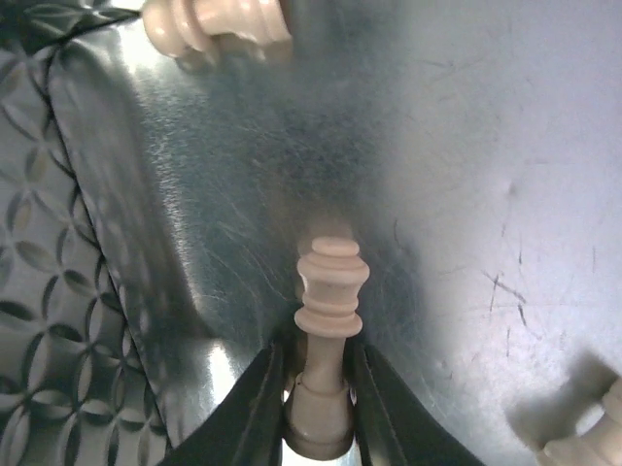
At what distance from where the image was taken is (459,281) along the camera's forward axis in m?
0.093

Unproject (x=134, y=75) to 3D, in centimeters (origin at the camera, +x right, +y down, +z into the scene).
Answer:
(-3.8, -3.5, 8.4)

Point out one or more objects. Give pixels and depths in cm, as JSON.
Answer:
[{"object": "tray floor", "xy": [466, 156], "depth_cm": 8.6}]

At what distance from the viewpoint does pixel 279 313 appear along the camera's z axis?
0.311 feet

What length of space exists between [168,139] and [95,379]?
0.056m

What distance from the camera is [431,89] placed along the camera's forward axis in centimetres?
8.4

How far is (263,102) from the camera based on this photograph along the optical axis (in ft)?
0.277

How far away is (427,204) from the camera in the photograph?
89 mm

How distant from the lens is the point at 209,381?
0.099 meters

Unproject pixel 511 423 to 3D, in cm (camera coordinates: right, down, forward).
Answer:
(5.5, 5.1, 10.1)

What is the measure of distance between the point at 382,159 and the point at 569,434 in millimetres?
88

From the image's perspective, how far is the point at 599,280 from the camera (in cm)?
9.2

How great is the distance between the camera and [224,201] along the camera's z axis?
8.9cm

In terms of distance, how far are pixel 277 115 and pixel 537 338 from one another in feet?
0.278

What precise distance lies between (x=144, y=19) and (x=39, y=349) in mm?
65
